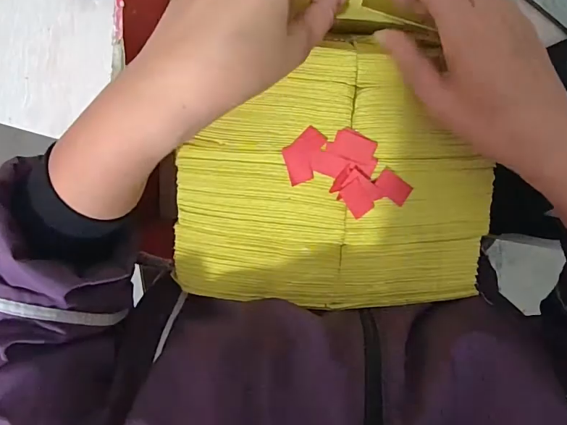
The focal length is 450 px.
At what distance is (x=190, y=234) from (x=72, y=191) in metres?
0.10

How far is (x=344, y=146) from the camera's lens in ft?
0.92

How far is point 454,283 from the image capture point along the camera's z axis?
0.984ft

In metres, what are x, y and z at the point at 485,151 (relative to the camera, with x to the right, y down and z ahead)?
(0.114, -0.031, 0.231)

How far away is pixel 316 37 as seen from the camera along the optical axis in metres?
0.22

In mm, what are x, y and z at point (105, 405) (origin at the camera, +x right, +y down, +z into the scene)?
(-102, 116, 227)

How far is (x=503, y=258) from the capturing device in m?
1.26

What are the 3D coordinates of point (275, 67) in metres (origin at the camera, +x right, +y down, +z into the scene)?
(-0.004, -0.068, 0.200)

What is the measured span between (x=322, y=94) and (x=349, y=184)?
0.197 ft

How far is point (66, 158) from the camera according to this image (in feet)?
0.70

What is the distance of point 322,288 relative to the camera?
30.7 centimetres

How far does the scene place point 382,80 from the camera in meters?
0.27

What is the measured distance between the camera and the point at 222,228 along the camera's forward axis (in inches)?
11.56

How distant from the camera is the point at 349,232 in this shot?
0.968 feet
